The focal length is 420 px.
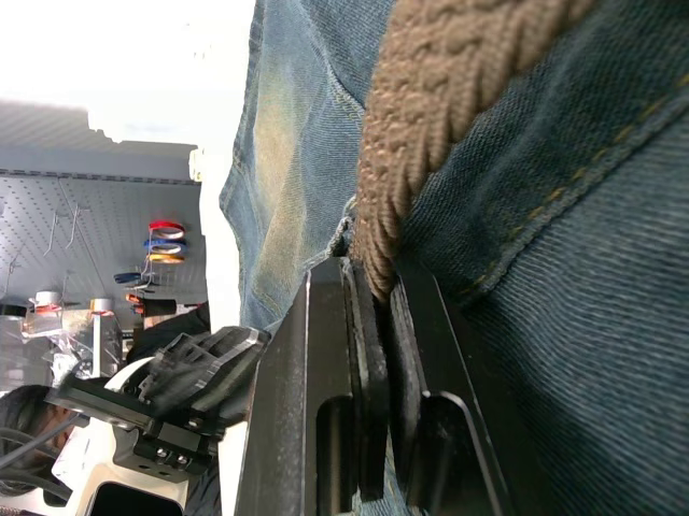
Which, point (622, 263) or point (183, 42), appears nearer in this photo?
point (622, 263)

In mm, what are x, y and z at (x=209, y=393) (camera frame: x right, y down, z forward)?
(-59, 61, 184)

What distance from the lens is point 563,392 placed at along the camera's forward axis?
0.074 meters

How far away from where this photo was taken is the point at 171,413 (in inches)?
7.63

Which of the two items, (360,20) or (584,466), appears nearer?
(584,466)

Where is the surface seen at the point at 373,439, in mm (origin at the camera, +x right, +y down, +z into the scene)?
(4, 28, 63)

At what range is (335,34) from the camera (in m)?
0.156

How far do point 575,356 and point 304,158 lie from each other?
14.3 cm

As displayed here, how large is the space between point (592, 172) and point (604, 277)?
0.058ft

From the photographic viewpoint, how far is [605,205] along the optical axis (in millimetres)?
69

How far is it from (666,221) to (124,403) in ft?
0.699

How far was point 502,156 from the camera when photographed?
0.268ft

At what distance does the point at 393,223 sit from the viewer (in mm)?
75

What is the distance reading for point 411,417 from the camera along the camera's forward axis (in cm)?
6.1

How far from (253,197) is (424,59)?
28.5 cm

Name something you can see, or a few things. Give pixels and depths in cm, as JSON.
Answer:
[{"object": "braided strap", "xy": [431, 129], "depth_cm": 6.4}]

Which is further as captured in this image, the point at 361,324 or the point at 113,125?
the point at 113,125

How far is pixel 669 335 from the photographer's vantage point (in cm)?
6.1
